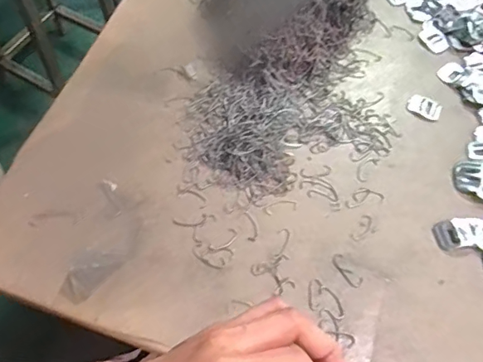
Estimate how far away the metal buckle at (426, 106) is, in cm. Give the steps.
Edge pixels: (407, 101), (440, 115)
True size ≈ 4.4 cm
Size in the image = √((440 - 407)² + (115 - 101)²) = 36 px
Focal length ≈ 460 px
Distance from the camera = focal length × true size / size in the image = 460 × 4.4 / 36 = 56.2 cm
